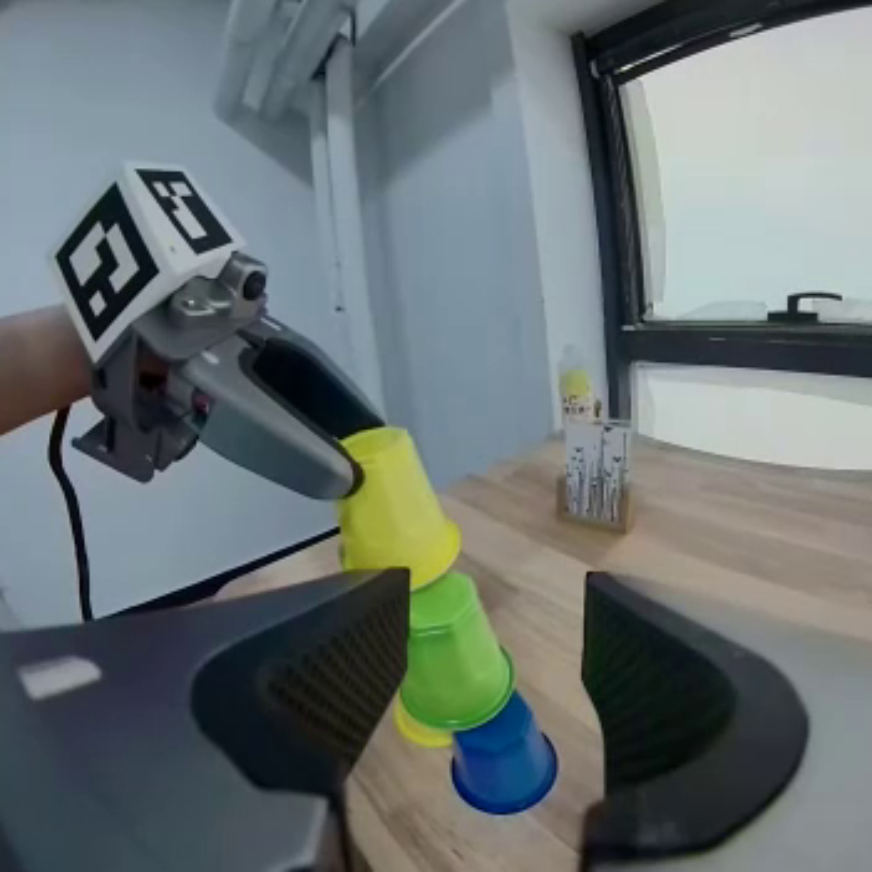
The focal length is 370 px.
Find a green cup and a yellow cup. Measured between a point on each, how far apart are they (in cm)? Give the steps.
Green cup: at (463, 674), depth ≈ 17.1 cm
Yellow cup: at (396, 525), depth ≈ 18.5 cm
Offset in the image plane ≈ 8.9 cm
Depth offset = 18.5 − 17.1 = 1.4 cm
Distance = √(offset in the image plane² + depth offset²) = √(8.9² + 1.4²) = 9.0 cm
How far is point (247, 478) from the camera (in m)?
1.381
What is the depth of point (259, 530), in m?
1.422
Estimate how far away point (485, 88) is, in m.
0.805
